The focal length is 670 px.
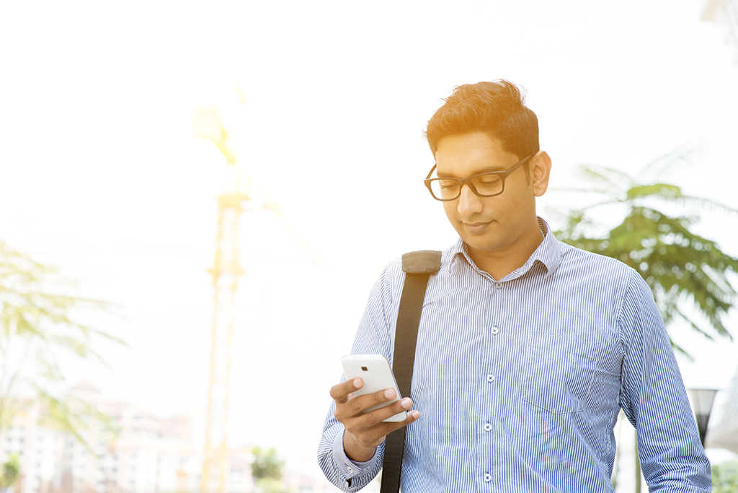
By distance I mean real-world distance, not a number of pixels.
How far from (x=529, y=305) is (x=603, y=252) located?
4.25 meters

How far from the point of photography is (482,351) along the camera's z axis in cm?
121

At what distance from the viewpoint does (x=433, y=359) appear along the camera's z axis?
1.24m

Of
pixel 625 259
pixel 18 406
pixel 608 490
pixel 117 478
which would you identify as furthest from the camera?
pixel 117 478

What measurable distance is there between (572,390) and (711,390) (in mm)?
3629

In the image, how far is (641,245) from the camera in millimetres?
5086

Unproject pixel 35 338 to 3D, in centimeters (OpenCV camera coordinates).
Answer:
(-623, 171, 1258)

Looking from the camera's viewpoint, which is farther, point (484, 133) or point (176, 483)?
point (176, 483)

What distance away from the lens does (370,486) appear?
13.4 m

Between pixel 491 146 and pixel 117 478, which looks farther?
pixel 117 478

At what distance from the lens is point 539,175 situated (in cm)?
133

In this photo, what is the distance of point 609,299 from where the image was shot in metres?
1.22

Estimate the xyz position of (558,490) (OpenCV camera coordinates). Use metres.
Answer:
(0.32, 0.41, 1.12)

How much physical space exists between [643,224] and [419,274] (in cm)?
433

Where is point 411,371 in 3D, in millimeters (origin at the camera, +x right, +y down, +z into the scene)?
(78, 231, 1248)

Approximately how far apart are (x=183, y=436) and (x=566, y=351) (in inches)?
1248

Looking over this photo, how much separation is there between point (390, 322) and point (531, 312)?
277mm

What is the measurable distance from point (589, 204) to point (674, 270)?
0.83 m

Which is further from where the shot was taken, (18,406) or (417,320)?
(18,406)

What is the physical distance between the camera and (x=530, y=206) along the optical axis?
1.29 meters

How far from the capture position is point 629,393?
3.92 ft

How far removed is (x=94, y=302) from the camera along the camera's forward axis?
636 inches

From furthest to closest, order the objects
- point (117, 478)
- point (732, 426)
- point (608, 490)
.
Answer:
point (117, 478) > point (732, 426) > point (608, 490)
